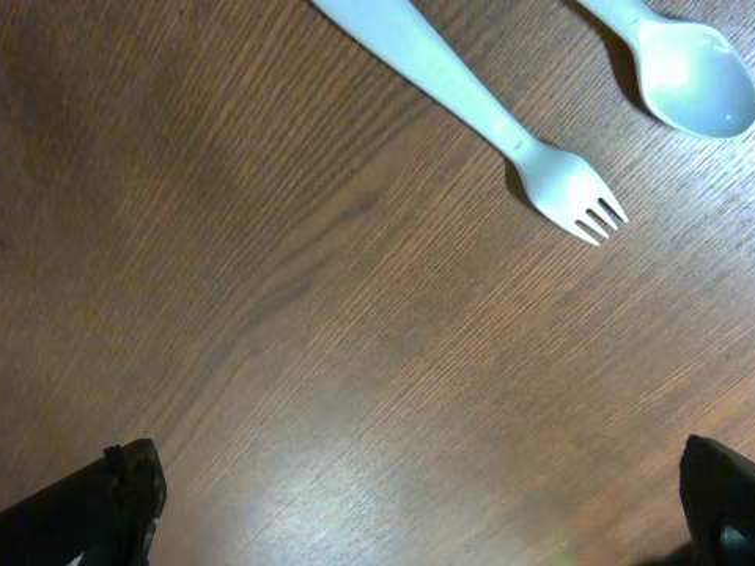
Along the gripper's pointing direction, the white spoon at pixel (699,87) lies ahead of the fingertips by 129 millimetres.
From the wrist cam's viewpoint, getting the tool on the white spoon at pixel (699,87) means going up.
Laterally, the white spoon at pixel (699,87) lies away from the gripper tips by 106 millimetres right.
